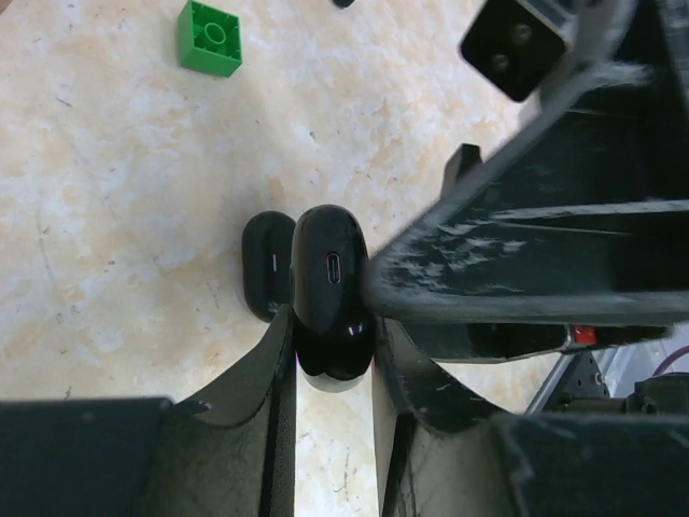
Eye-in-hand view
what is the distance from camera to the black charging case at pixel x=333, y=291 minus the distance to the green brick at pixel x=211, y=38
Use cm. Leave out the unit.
-15.3
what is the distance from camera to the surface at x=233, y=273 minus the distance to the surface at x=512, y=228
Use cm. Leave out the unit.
16.2
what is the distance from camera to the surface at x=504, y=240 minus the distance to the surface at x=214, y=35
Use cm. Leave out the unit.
-16.7
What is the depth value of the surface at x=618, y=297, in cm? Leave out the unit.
10.4
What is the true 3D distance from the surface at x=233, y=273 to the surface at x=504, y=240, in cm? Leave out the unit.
19.4
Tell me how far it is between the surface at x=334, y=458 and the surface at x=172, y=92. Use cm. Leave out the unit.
24.4
